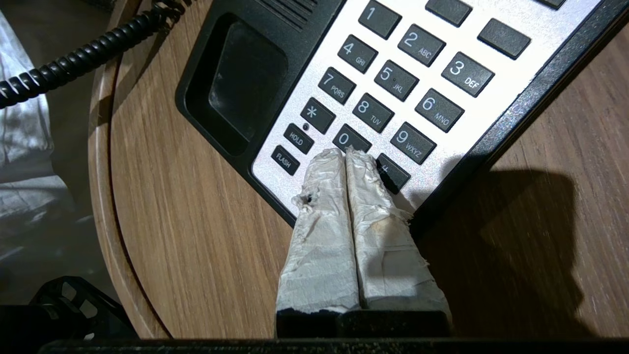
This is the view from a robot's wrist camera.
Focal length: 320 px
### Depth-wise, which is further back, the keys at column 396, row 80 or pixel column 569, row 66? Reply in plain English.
Between the keys at column 396, row 80 and pixel column 569, row 66, the more distant from the lens is the keys at column 396, row 80.

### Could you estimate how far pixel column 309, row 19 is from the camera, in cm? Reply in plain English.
In camera coordinates, pixel column 309, row 19 has a depth of 14.4 centimeters.

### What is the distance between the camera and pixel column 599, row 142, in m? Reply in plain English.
The distance between the lens and pixel column 599, row 142 is 0.130 meters.

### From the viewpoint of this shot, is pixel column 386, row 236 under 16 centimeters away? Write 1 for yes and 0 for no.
1

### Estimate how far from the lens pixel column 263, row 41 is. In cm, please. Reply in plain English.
Pixel column 263, row 41 appears at a camera distance of 16.3 centimeters.

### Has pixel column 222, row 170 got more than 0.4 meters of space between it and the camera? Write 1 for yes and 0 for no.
0

